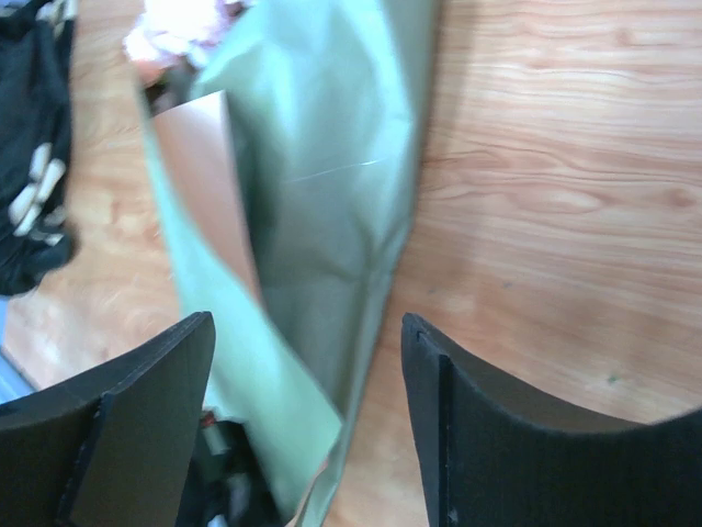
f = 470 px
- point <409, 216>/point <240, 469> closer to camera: point <240, 469>
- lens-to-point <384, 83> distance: 26.5 centimetres
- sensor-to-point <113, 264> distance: 52.6 centimetres
